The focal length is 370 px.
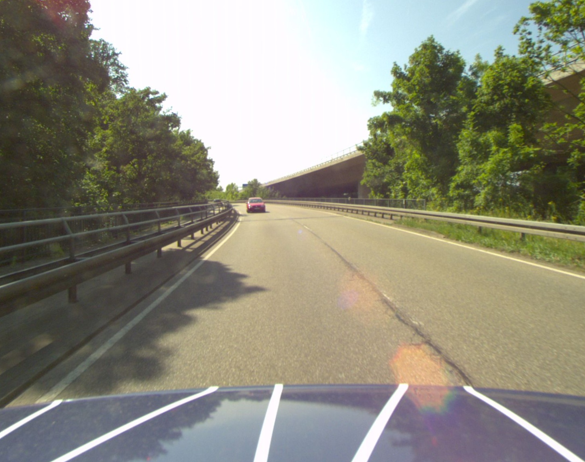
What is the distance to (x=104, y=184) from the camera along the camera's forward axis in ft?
90.4

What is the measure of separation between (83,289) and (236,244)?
26.9ft

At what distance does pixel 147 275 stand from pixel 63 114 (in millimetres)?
15647

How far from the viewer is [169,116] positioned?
30.2 metres

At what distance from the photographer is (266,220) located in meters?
24.7

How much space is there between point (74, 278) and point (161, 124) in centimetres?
2687

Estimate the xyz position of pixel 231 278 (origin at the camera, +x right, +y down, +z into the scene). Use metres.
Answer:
(-1.36, 0.96, 7.69)

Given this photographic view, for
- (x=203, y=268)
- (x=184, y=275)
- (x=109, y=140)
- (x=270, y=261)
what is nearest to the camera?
(x=184, y=275)

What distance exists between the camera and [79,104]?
1654 centimetres

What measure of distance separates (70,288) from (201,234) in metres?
10.5

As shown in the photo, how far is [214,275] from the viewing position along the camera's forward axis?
801 cm

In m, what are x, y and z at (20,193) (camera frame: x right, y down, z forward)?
(-11.77, -1.60, 15.06)

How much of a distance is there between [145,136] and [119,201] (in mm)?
5441

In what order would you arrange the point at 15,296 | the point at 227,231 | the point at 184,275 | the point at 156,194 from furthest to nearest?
the point at 156,194, the point at 227,231, the point at 184,275, the point at 15,296

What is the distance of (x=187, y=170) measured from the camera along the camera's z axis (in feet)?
100.0

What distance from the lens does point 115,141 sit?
88.5ft

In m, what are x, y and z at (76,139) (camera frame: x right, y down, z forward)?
(-12.09, -5.02, 19.33)

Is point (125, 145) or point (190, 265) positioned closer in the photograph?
point (190, 265)

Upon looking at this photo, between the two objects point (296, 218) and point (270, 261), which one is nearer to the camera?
point (270, 261)

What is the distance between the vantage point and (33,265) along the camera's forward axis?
324 inches

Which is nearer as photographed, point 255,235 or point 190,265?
point 190,265

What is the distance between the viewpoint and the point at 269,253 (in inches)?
430

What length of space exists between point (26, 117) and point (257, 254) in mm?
14050
